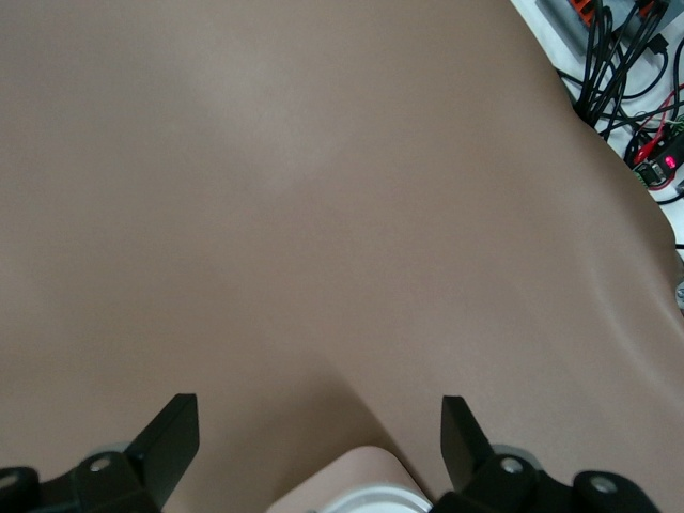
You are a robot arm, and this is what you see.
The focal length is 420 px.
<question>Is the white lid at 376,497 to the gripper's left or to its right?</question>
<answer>It's right for the white lid at 376,497.</answer>
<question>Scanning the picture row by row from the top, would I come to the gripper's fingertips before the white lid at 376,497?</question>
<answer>Yes.</answer>
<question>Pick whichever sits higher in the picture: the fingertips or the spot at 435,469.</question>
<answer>The fingertips are higher in the picture.</answer>
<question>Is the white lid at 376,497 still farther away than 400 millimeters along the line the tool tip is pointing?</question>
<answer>No</answer>
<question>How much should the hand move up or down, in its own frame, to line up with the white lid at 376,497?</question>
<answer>Move the gripper 159 millimeters down.</answer>
